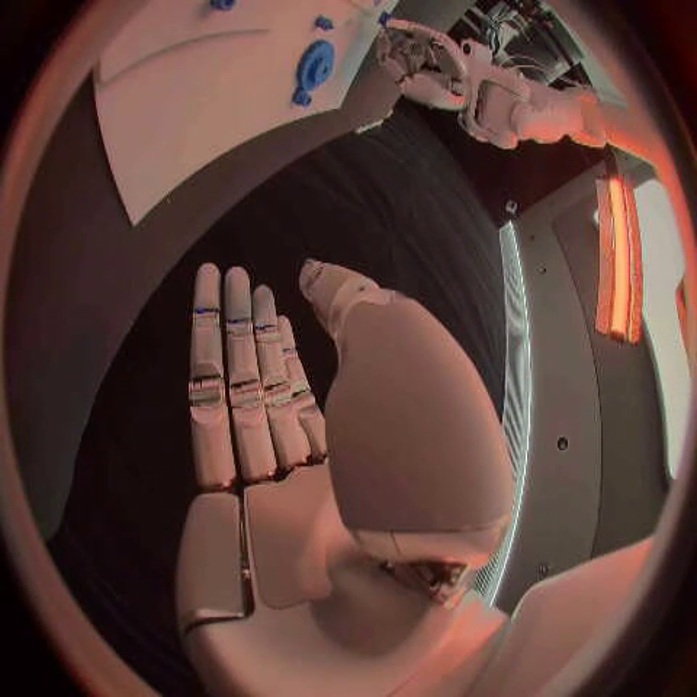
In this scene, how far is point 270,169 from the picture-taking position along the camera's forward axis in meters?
0.271

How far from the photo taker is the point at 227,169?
0.596 ft

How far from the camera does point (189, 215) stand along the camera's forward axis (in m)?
0.173

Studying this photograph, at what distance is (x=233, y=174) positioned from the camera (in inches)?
7.84
